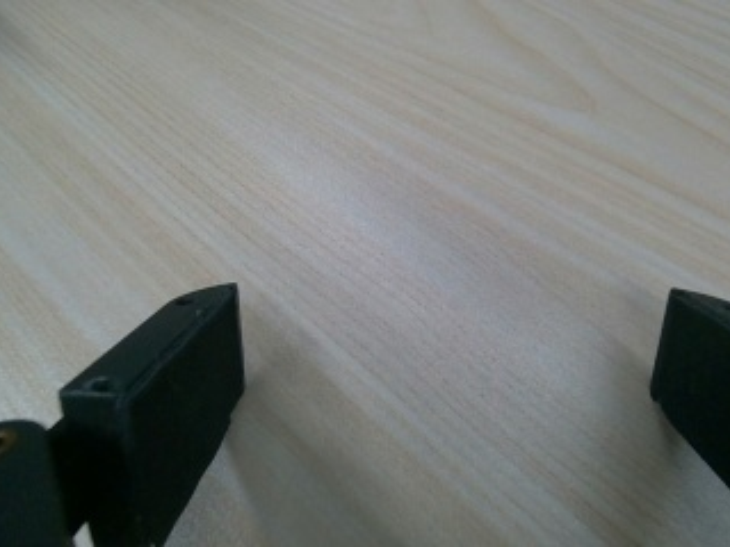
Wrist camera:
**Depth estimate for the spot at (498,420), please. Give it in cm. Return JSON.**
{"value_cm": 9.9}

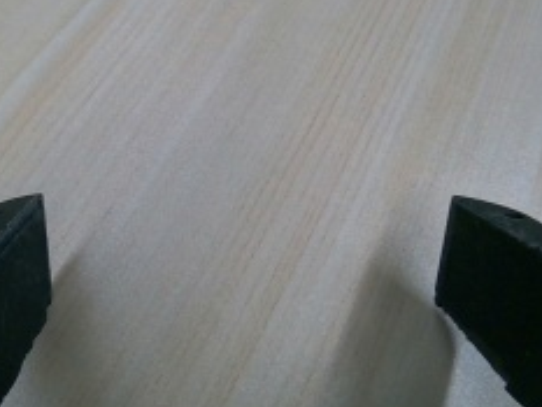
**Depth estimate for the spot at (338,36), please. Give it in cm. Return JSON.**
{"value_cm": 14.0}

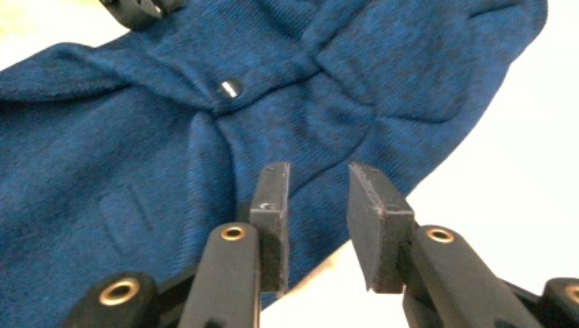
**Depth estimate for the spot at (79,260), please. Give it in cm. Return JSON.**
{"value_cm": 12.7}

